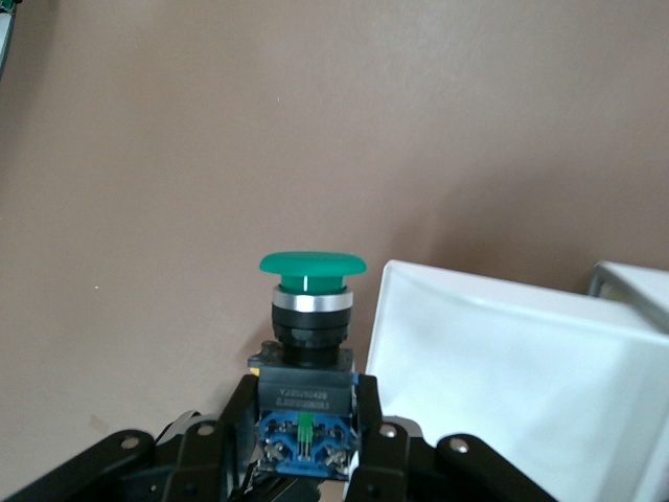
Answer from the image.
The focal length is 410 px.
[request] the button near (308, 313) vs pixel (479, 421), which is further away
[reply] pixel (479, 421)
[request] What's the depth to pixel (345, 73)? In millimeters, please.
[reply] roughly 367 millimeters
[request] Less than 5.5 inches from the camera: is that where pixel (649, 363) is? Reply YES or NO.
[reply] NO
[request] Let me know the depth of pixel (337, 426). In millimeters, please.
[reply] roughly 138 millimeters
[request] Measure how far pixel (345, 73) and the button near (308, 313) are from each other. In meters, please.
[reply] roughly 0.292 meters
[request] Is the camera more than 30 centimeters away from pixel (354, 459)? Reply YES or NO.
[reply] NO
